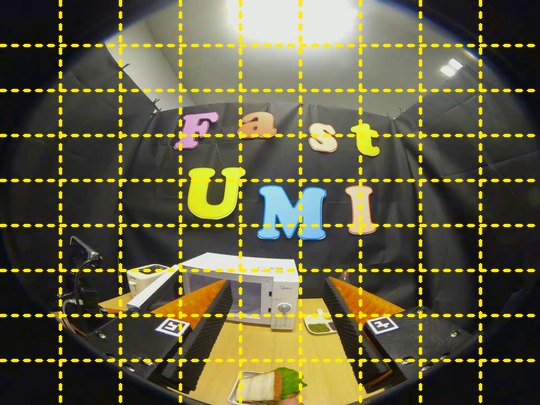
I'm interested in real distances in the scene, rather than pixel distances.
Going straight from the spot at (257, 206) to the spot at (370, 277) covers 74.8cm.
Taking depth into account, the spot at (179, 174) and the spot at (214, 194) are 26.0cm apart.
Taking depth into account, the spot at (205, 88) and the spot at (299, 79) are 133.4cm apart.
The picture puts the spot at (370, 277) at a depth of 77.5cm.
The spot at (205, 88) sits 200.3cm from the camera.
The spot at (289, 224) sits 86.6cm from the camera.
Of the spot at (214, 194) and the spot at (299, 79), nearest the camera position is the spot at (214, 194).
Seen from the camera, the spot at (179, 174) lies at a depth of 92.3cm.
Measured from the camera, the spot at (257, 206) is 88.5cm away.
